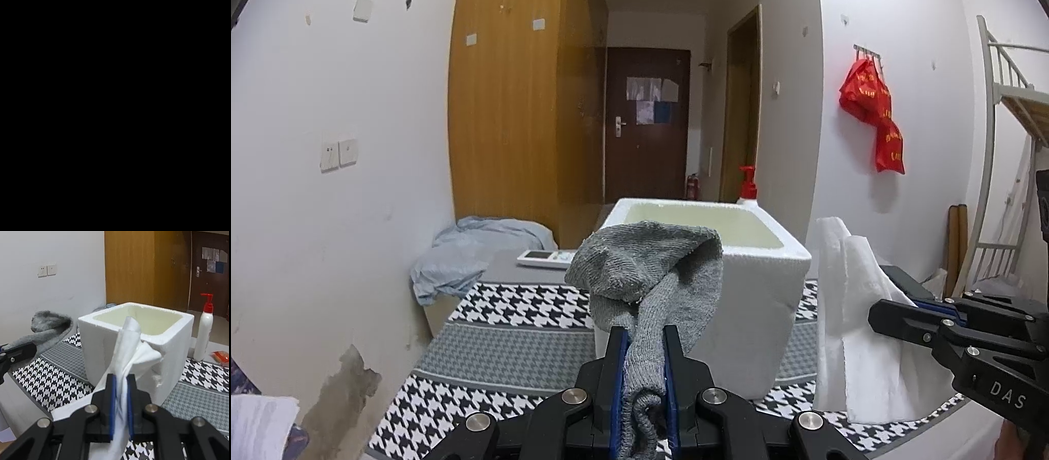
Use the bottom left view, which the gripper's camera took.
Q1. Distance of the white cloth @ (133,351) from the lens (cm)? Round it.
A1. 13 cm

Q2. Is the red packet @ (224,357) more distant from the camera than 20 cm?
A2. Yes

Q3. The foam box @ (99,348) closer than 66 cm to the lens?
A3. Yes

Q4. From the camera's point of view, is the white pump bottle @ (203,333) or the spot at (130,348) farther away?
A4. The white pump bottle @ (203,333)

